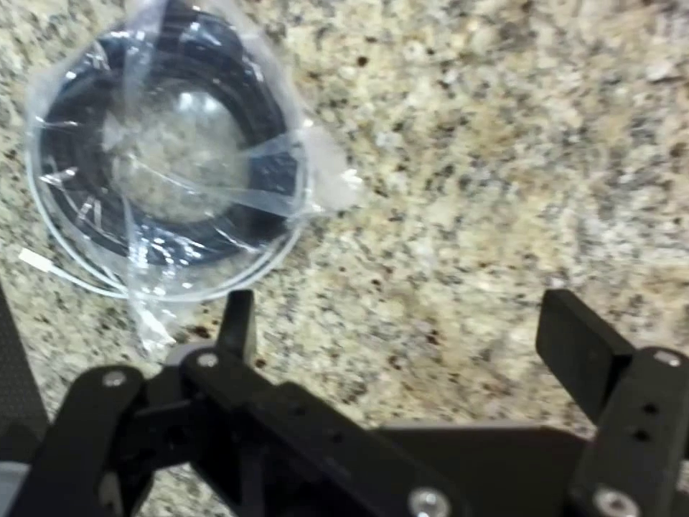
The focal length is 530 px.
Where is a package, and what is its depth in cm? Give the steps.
Position in the image: (189, 166)
Edge pixels: (88, 45), (266, 272)
Size in the image = √((266 − 88)² + (272 − 45)²) = 288 px
True size ≈ 15.1 cm
Depth = focal length × true size / size in the image = 530 × 15.1 / 288 = 27.8 cm
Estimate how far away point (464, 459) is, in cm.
8.9
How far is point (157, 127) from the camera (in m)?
0.283
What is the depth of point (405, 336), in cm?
30.9
